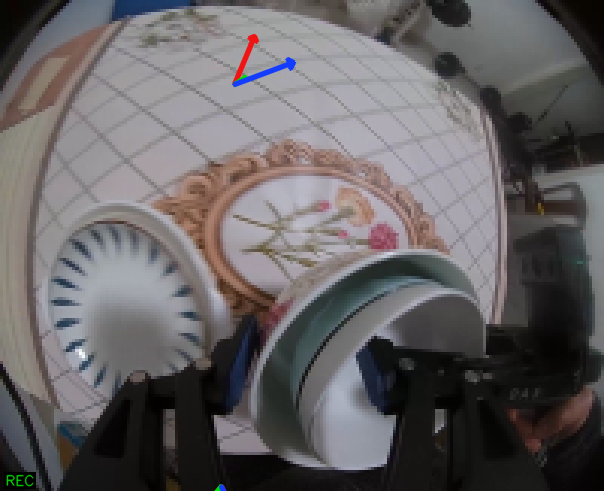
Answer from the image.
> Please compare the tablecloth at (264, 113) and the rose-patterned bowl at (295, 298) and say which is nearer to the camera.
rose-patterned bowl
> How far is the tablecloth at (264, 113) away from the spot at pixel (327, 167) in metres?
0.100
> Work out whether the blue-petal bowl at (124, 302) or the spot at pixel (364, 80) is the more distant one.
spot at pixel (364, 80)
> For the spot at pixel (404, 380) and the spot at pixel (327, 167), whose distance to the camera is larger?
spot at pixel (327, 167)
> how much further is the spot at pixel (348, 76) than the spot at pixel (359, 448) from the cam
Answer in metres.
0.159
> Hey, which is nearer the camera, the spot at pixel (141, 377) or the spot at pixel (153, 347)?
spot at pixel (141, 377)
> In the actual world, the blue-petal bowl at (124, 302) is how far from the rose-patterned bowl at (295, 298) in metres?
0.183
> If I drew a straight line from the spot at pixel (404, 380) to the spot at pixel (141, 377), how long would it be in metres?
0.098
